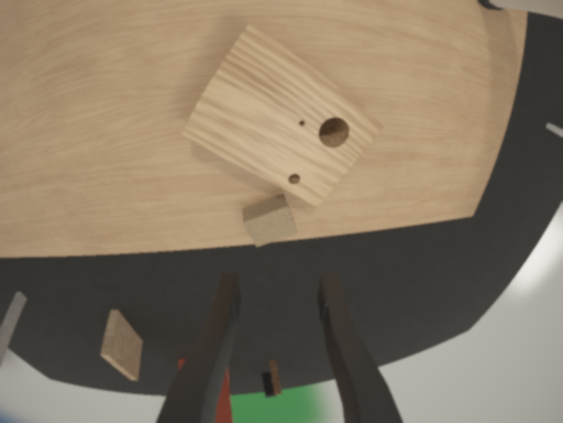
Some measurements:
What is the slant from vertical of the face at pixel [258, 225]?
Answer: about 90°
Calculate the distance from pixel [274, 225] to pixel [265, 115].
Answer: about 16 cm
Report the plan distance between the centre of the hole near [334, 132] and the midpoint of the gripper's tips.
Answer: about 9 cm
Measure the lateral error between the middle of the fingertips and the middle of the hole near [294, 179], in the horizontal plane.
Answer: about 7 cm
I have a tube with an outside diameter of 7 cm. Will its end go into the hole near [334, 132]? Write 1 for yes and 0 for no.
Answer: 0
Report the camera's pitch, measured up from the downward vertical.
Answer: about 37°
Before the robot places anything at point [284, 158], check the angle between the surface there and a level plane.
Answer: about 0°
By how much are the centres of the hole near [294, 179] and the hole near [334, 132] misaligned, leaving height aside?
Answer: about 7 cm
